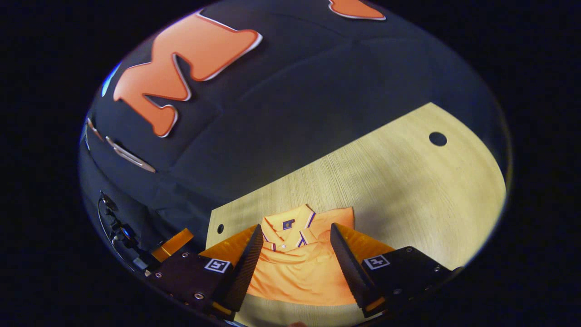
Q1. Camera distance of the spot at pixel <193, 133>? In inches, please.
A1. The estimated depth of the spot at pixel <193, 133> from the camera is 11.6 inches.

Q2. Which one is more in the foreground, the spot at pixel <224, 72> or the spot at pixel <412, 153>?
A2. Of the spot at pixel <224, 72> and the spot at pixel <412, 153>, nearest the camera position is the spot at pixel <224, 72>.

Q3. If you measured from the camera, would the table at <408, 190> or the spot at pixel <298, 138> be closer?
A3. Comparing how far the table at <408, 190> and the spot at pixel <298, 138> are from the camera, the nearer is the table at <408, 190>.

